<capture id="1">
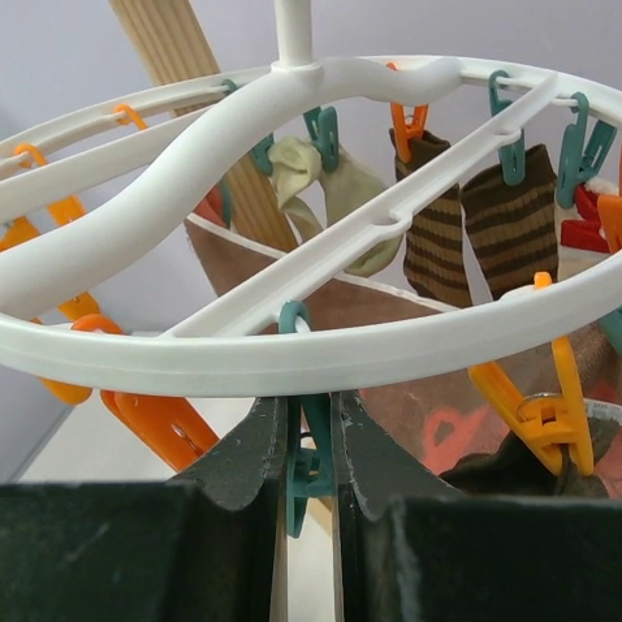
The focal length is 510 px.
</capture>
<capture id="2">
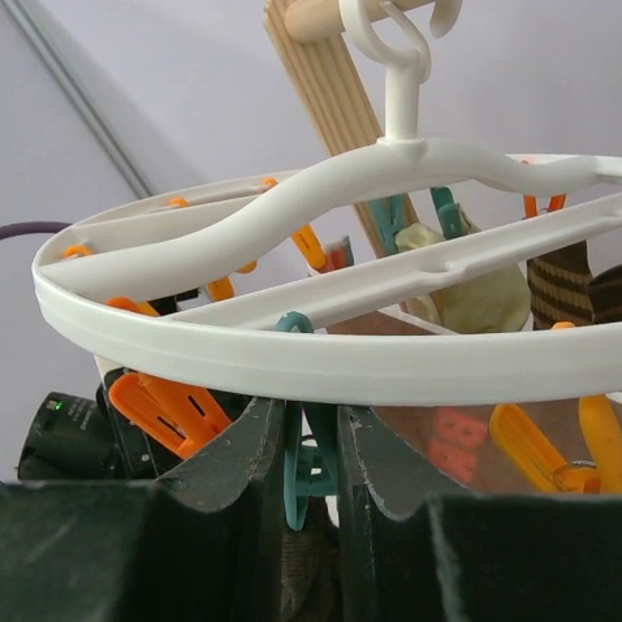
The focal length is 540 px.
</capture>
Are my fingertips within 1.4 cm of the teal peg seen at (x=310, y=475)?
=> No.
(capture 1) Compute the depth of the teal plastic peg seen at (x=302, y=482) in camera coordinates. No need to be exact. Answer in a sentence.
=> Looking through the camera, the teal plastic peg seen at (x=302, y=482) is about 13 cm away.
